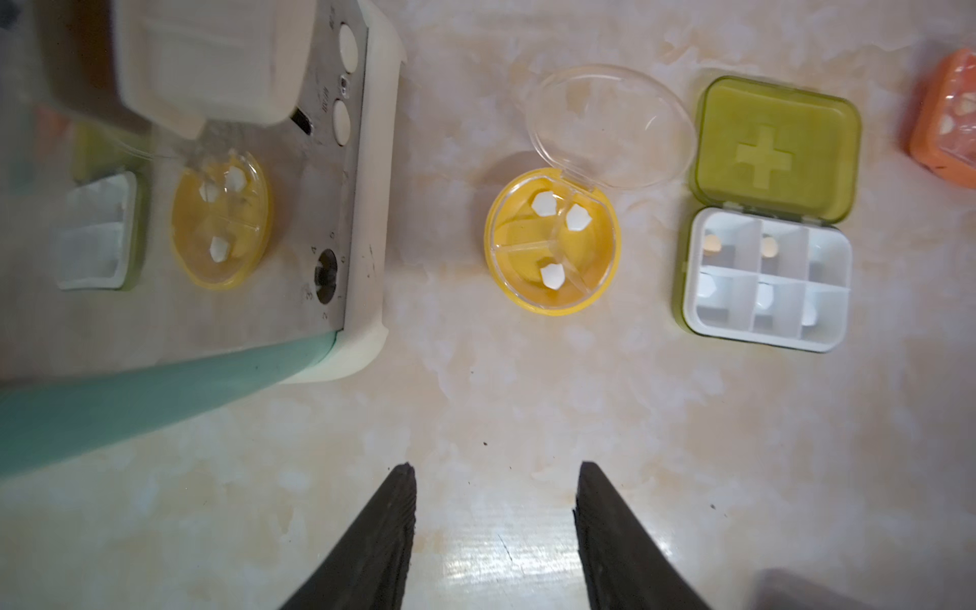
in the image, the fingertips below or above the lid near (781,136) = below
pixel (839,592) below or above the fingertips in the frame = below
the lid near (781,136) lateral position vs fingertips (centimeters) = 17.4 right
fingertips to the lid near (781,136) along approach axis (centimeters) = 15.9
